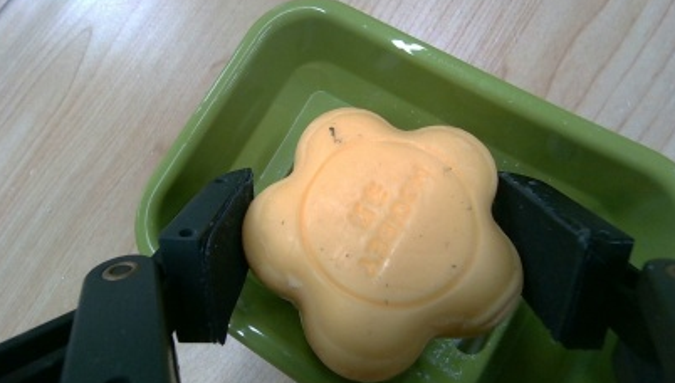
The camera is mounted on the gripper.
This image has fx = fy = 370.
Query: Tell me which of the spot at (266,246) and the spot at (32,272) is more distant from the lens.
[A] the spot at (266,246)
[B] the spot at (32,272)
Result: [B] the spot at (32,272)
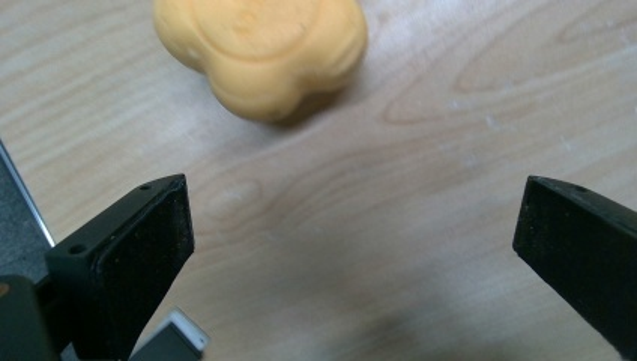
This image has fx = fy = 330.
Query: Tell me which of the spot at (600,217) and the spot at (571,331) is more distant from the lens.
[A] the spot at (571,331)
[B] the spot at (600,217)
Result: [A] the spot at (571,331)
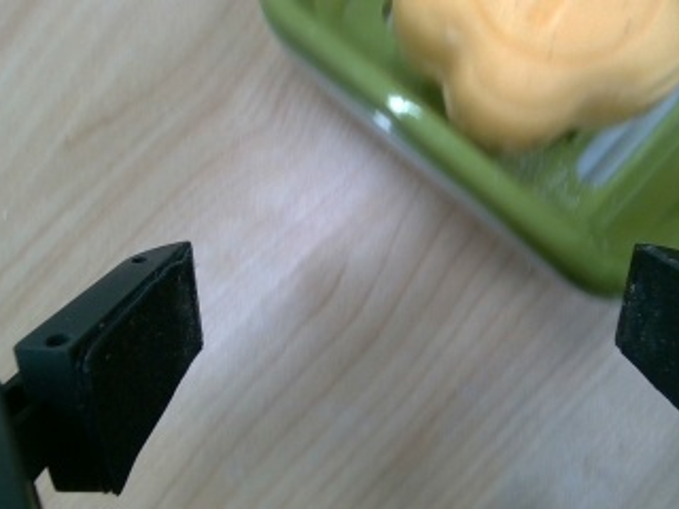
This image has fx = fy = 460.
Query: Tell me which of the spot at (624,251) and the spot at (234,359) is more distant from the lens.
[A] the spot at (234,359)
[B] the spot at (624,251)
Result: [A] the spot at (234,359)
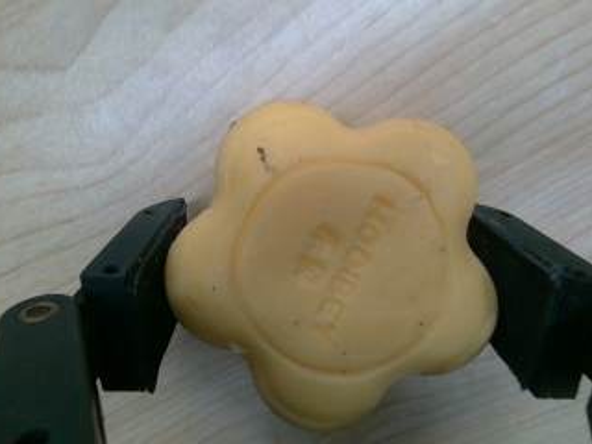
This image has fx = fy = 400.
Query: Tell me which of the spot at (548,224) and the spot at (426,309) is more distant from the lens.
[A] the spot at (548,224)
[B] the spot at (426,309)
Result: [A] the spot at (548,224)
